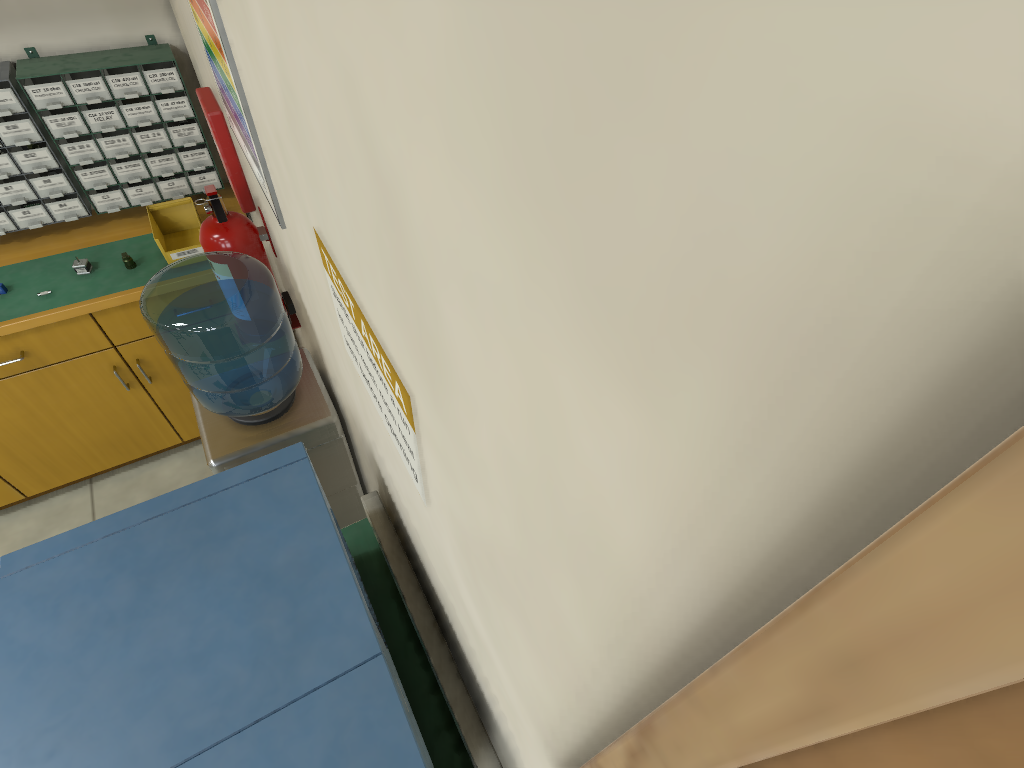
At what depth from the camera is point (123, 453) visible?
7.400 feet

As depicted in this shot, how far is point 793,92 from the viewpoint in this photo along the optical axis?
8.9 cm

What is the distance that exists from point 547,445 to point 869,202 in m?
0.168

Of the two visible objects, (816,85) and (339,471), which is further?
(339,471)

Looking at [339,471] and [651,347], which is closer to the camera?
[651,347]

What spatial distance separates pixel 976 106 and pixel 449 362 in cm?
28.1

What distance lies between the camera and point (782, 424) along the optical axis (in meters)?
0.116

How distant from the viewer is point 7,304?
174.5 centimetres

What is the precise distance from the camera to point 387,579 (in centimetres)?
134.2

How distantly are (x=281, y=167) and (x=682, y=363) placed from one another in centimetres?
74.5

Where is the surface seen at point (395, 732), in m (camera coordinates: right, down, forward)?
(-0.152, 0.453, 0.696)

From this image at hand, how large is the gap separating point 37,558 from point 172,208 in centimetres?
156.9

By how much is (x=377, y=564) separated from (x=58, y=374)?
4.753 feet

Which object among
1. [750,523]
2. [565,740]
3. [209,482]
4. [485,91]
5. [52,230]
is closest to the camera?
[750,523]

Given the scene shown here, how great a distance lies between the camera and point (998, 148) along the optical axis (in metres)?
0.068

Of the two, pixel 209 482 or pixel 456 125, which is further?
pixel 209 482

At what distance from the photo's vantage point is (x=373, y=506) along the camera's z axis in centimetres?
126.4

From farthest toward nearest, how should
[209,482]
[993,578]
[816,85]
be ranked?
[209,482]
[816,85]
[993,578]

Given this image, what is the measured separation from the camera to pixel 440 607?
93.8 centimetres

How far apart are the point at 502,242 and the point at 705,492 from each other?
117mm

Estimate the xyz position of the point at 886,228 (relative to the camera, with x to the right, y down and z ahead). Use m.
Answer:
(0.058, -0.024, 0.083)

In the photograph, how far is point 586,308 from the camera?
169mm

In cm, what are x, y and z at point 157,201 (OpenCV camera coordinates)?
(-136.6, -70.3, 206.2)
